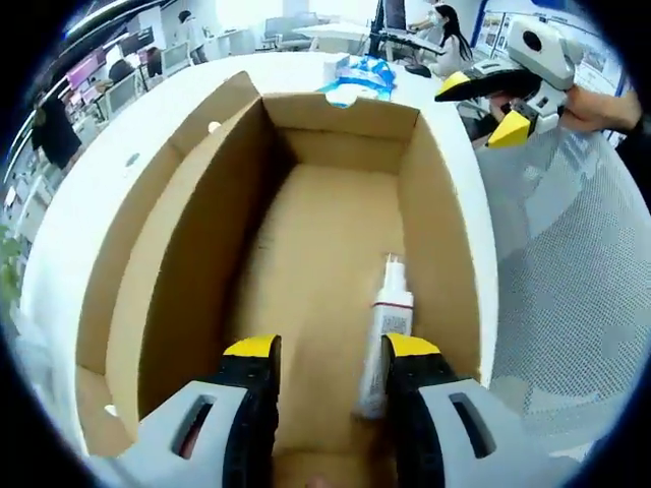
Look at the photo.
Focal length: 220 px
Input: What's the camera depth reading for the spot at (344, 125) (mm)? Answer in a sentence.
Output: It's 186 mm away.
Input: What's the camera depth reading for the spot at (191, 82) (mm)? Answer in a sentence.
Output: It's 446 mm away.
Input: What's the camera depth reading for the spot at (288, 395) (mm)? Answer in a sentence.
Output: It's 130 mm away.
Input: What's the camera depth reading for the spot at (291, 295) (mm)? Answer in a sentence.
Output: It's 169 mm away.
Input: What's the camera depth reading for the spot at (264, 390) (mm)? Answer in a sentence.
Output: It's 59 mm away.
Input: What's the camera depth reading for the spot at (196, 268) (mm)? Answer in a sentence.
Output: It's 118 mm away.
